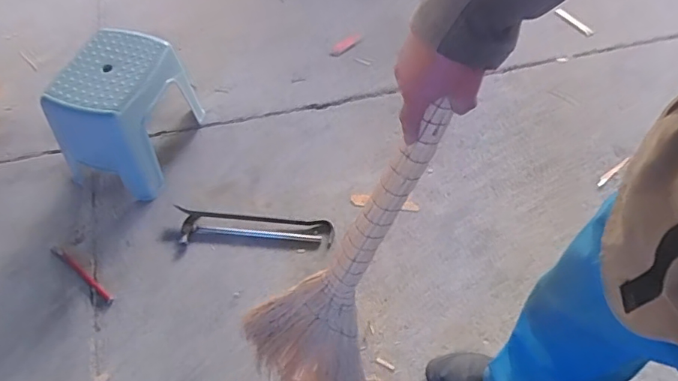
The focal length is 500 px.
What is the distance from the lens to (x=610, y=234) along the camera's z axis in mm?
557

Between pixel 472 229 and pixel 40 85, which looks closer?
pixel 472 229

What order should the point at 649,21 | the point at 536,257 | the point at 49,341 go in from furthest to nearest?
the point at 649,21 > the point at 536,257 > the point at 49,341

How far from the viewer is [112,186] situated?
4.246 feet

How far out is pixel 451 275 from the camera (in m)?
1.259

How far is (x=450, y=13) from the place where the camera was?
43.9 centimetres

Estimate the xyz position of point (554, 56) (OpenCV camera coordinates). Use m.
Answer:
(0.734, -0.456, 1.685)

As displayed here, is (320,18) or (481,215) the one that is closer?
(481,215)

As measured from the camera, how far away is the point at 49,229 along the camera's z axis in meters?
1.285

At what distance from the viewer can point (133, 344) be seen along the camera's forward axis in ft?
3.705

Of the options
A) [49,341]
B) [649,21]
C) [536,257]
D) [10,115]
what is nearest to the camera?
[49,341]

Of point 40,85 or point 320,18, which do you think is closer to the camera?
point 40,85

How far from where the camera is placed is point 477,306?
3.965ft

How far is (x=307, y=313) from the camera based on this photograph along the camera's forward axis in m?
0.887

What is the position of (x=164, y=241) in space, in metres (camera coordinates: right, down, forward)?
(-0.442, 0.130, 1.255)

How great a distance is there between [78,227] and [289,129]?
63.3 centimetres

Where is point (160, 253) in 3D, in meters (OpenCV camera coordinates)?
(-0.447, 0.157, 1.243)

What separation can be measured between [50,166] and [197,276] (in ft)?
1.775

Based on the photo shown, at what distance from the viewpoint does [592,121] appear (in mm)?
1577

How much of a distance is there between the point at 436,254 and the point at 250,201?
0.514 metres

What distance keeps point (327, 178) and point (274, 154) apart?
175 mm

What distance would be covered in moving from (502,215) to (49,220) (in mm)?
1210

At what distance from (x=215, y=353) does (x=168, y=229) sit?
1.124 ft
